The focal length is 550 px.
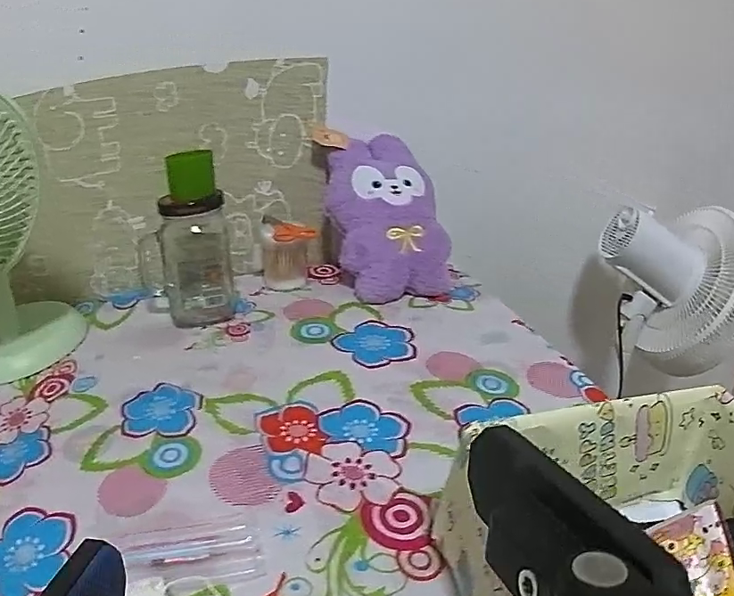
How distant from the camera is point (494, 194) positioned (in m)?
0.80

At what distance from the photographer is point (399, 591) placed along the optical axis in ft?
0.92

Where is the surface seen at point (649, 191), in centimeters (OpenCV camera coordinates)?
(51.0, -21.1, 89.6)

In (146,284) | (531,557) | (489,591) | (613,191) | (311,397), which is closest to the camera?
(531,557)

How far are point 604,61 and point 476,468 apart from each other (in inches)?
34.17

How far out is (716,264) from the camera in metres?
0.70

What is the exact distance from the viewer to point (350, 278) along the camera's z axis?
70.1 cm

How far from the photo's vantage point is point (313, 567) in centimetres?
29.6

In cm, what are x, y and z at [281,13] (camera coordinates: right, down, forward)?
(-10.0, -35.7, 61.1)

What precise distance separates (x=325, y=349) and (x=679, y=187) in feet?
2.58

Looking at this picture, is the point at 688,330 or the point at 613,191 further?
the point at 613,191

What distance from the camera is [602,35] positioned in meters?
0.75

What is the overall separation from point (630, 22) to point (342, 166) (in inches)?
22.09

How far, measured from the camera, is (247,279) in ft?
2.31

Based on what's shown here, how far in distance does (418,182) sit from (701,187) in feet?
2.17

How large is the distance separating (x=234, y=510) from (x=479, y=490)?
28.1 centimetres

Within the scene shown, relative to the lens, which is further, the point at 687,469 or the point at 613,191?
the point at 613,191

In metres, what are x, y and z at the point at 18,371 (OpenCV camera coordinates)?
(-0.361, 0.064, 0.484)

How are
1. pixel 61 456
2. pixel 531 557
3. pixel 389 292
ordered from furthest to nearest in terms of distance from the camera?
pixel 389 292, pixel 61 456, pixel 531 557

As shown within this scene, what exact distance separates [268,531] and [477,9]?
69.6 centimetres

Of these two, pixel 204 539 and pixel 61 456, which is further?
pixel 61 456

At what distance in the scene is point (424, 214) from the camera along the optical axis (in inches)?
25.55

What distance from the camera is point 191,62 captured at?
60.0 centimetres
